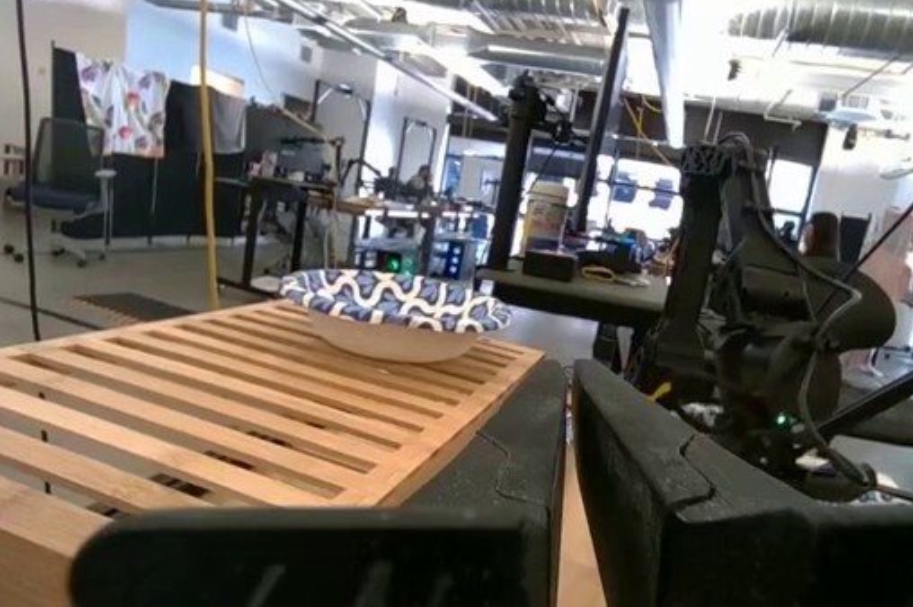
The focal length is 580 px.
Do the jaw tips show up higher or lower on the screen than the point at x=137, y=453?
Higher.

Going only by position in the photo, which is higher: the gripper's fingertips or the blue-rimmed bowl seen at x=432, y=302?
The blue-rimmed bowl seen at x=432, y=302.

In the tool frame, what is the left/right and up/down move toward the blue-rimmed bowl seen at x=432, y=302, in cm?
Left: 9.3 centimetres / down: 13.5 centimetres.

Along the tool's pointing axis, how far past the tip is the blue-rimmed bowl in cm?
39.1 centimetres.

